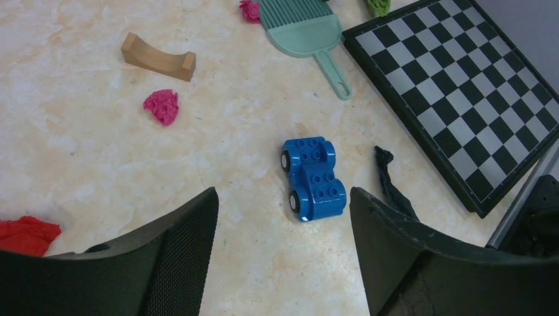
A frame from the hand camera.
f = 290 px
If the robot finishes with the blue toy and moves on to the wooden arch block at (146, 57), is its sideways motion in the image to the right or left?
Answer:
Left.
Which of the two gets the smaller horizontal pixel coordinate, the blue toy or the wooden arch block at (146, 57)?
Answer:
The wooden arch block.
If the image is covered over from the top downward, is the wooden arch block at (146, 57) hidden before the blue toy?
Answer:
Yes.
